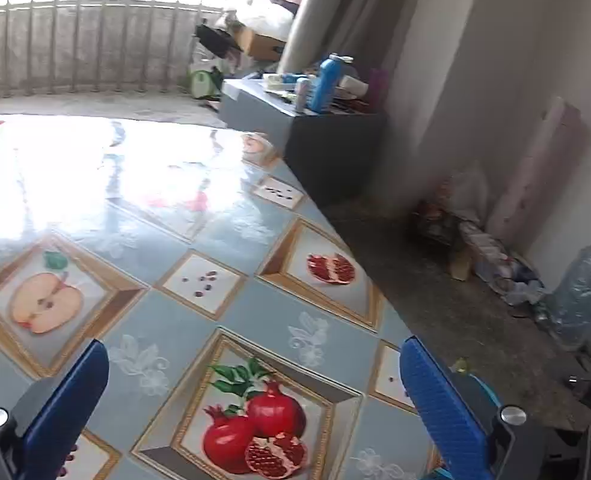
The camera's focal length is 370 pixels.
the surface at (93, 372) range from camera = 9 cm
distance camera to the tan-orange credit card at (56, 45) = not found
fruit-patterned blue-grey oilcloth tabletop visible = 1
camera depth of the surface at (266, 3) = 140 cm
